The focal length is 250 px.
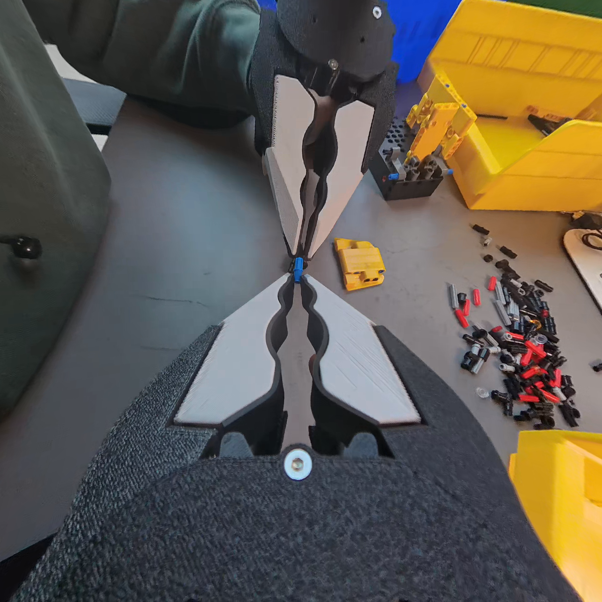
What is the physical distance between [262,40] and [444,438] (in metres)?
0.20

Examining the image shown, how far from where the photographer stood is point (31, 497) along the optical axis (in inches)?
5.35

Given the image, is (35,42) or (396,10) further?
(396,10)

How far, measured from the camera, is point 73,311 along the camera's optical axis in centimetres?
17.9

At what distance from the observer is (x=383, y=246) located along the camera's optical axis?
24.4 cm

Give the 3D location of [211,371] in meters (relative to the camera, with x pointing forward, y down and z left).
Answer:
(0.077, 0.021, 0.027)

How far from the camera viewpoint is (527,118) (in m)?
0.37

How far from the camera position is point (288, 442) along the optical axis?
0.16 meters

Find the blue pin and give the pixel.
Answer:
(297, 269)

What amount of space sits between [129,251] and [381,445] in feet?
0.74

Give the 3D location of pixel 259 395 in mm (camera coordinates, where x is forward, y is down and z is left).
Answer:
(69, 26, 11)

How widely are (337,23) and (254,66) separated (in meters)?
0.06

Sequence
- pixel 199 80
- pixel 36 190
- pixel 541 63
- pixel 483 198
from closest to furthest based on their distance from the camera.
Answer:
pixel 36 190 < pixel 199 80 < pixel 483 198 < pixel 541 63

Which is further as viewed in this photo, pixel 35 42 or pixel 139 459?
pixel 35 42

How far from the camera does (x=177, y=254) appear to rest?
0.686ft

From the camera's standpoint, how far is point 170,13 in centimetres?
20.8

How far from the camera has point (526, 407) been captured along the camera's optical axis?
0.20 metres

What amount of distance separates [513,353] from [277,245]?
216mm
